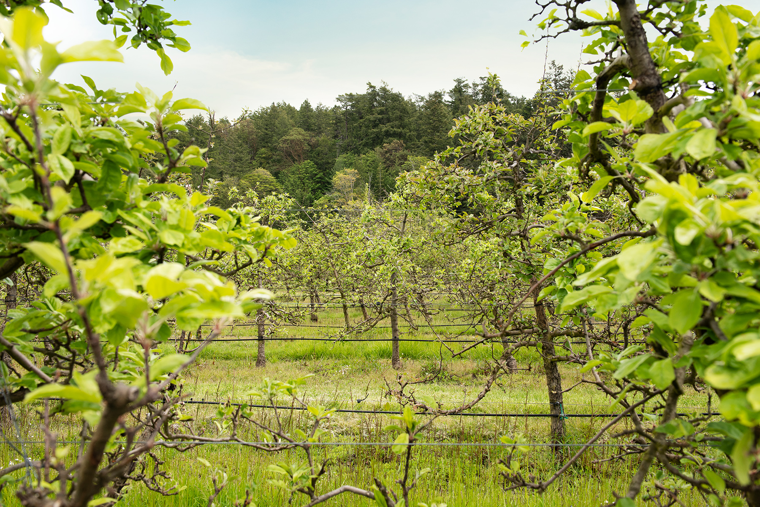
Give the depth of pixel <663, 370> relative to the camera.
46.1 centimeters
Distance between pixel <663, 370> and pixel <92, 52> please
66.0 centimeters
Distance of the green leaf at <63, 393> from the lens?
39.3 centimeters
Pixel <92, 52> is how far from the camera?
43.4 centimeters
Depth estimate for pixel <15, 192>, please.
46.2 centimeters
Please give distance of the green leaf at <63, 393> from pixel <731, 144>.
70.4 centimeters
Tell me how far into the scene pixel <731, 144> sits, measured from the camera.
47.3 centimeters
